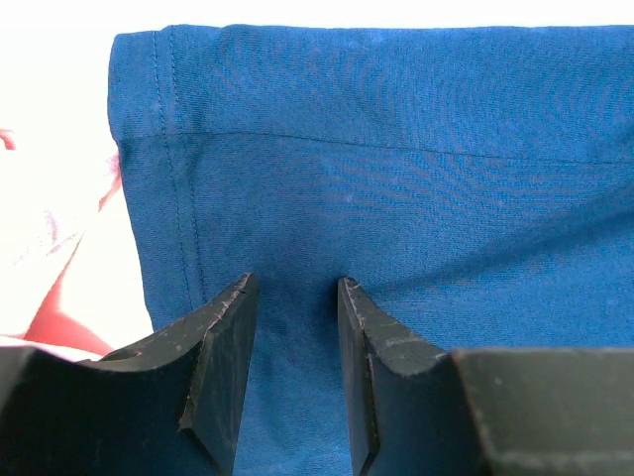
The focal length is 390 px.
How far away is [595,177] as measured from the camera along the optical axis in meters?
0.137

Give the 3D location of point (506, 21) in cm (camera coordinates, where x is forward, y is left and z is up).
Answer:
(12.9, -6.6, 7.4)

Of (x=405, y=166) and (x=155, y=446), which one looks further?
(x=405, y=166)

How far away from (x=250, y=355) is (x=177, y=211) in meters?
0.063

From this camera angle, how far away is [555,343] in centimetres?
15.0

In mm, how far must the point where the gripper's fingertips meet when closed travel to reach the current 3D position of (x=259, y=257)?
18

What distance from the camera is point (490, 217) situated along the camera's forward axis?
0.142 metres

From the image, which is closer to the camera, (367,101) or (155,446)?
(155,446)

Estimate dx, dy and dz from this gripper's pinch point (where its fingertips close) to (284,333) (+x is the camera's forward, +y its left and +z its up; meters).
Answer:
(0.010, 0.005, -0.021)

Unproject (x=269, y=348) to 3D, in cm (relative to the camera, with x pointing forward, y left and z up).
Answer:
(16.0, 1.6, -4.4)

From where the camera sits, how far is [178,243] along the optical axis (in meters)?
0.154

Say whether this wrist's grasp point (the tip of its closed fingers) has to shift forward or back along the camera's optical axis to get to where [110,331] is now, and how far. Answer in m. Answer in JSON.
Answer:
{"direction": "forward", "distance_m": 0.019}

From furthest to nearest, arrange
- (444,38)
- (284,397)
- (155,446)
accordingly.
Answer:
1. (284,397)
2. (444,38)
3. (155,446)

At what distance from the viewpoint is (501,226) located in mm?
143

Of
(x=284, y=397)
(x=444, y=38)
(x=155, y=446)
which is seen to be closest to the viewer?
(x=155, y=446)

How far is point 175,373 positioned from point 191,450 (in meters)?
0.022

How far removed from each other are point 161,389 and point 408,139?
4.50 inches

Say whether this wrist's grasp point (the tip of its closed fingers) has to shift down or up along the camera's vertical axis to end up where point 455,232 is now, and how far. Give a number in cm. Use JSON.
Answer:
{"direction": "up", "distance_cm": 2.0}

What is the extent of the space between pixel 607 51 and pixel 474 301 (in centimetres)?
9.6

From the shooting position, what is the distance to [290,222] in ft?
0.487

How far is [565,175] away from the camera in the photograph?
13.7cm

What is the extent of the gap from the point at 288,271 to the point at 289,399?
0.181 feet

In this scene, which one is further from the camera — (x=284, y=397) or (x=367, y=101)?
(x=284, y=397)

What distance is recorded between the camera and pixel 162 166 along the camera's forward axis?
14.7 cm

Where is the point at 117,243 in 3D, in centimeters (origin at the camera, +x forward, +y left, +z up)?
(16.1, 8.0, -0.1)

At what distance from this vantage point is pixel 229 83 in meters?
0.139
